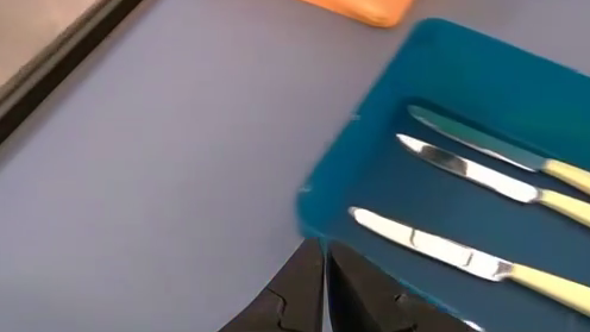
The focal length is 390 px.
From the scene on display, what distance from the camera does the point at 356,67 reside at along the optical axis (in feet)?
1.120

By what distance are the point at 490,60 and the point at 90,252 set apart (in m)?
0.306

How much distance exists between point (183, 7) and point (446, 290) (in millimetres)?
338

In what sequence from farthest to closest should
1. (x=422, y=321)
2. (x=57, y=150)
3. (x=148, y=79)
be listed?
(x=148, y=79) > (x=57, y=150) > (x=422, y=321)

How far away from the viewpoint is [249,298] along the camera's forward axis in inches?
9.34

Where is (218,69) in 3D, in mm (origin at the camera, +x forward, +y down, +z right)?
(337, -83, -67)

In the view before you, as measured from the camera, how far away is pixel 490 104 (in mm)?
299

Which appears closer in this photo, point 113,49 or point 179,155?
point 179,155

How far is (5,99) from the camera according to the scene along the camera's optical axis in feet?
0.977

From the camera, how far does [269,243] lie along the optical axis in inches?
10.10

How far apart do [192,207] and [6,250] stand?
12.6 cm

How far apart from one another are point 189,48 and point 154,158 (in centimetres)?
11.8

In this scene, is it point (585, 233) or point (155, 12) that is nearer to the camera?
point (585, 233)

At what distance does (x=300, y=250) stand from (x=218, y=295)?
0.528 ft

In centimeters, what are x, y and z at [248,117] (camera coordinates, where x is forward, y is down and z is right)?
(31.1, -3.9, -3.8)

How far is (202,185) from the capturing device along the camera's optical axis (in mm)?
279

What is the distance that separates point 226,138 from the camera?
0.300 m

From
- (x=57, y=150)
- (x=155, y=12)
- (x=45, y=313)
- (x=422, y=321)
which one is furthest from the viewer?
(x=155, y=12)

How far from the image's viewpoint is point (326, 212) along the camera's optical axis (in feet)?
0.849

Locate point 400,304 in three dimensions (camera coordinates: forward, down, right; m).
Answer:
(0.067, 0.024, 0.018)

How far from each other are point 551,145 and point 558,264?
93 millimetres

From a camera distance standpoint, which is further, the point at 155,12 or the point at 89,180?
the point at 155,12

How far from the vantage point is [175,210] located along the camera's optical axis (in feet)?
0.880
